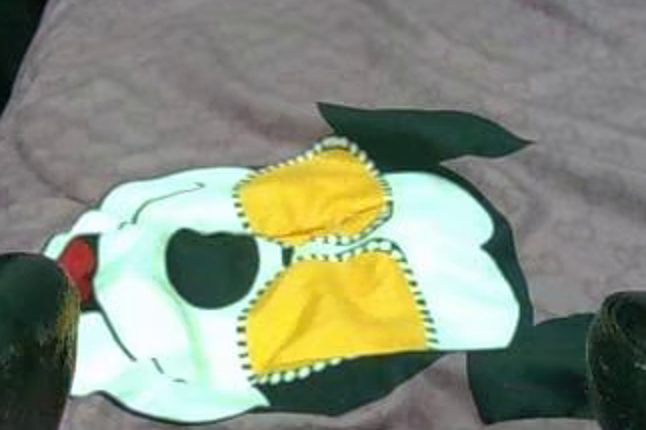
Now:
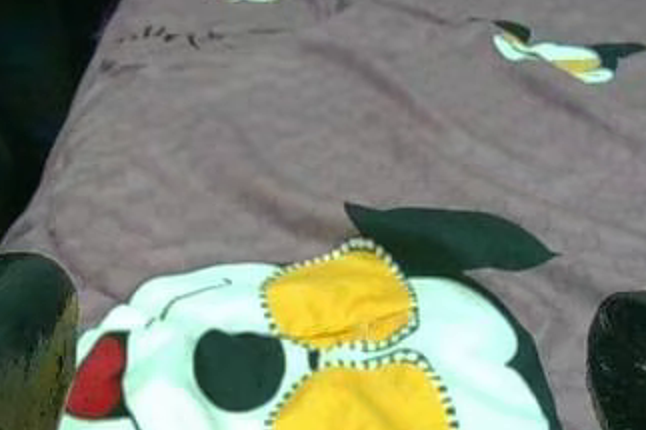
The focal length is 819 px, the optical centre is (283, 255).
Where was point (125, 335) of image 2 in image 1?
[95, 237]
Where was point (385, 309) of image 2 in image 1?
[359, 204]
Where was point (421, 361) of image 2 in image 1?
[394, 250]
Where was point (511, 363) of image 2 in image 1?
[485, 245]
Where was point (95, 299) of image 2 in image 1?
[65, 206]
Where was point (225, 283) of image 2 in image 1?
[197, 186]
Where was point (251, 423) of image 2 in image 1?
[223, 318]
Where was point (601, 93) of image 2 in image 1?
out of view
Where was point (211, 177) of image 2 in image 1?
[181, 84]
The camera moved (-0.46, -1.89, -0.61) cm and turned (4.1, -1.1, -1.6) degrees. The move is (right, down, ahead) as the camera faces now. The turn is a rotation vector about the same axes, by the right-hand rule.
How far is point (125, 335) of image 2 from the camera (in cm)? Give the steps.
Match in image 1: (95, 237)
Lens distortion: small
With the camera's turn undone = (95, 237) rotated by (-4.1, 1.1, 1.6) degrees = (111, 291)
Shift in y = 291 - 335 = -44 px
Pixels from centre = 291 - 255 = 36 px
Depth = (focal length * move down - pixels from centre * move ahead) / shift = (819 * (-1.89) - 36 * (-0.61)) / (-44) = (-1547.91 - (-21.96)) / (-44) = -1525.95 / (-44) = 34.7 cm
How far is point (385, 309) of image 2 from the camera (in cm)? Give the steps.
Match in image 1: (359, 204)
Lens distortion: small
With the camera's turn undone = (359, 204) rotated by (-4.1, 1.1, 1.6) degrees = (375, 265)
Shift in y = 265 - 309 = -44 px
Pixels from centre = 265 - 255 = 10 px
Depth = (focal length * move down - pixels from centre * move ahead) / shift = (819 * (-1.89) - 10 * (-0.61)) / (-44) = (-1547.91 - (-6.1)) / (-44) = -1541.81 / (-44) = 35.0 cm
